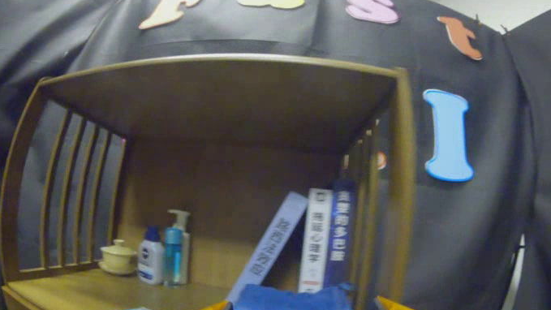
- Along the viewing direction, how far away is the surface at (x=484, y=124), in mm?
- 648 millimeters
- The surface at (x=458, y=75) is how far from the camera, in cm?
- 70.4 centimeters
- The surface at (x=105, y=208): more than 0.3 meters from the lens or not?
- yes
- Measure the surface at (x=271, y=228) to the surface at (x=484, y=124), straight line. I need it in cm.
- 75.2 centimeters
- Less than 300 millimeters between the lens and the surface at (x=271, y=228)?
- no
